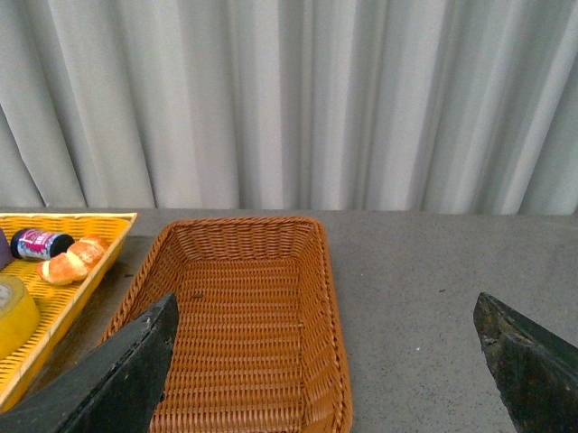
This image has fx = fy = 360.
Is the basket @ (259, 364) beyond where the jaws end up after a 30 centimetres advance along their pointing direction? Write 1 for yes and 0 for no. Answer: 0
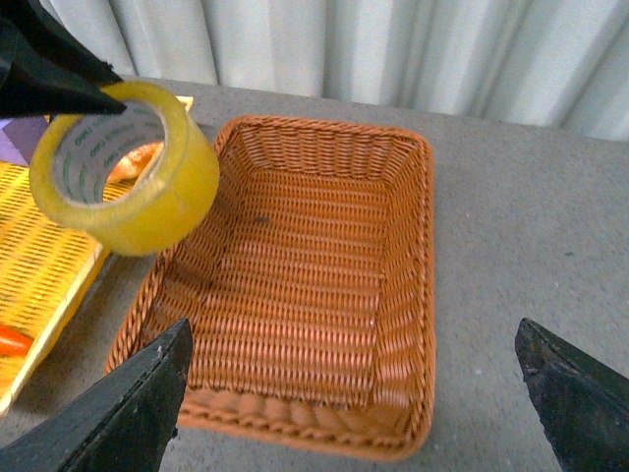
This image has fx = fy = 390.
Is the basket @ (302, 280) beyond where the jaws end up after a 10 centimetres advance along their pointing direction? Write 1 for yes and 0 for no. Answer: 1
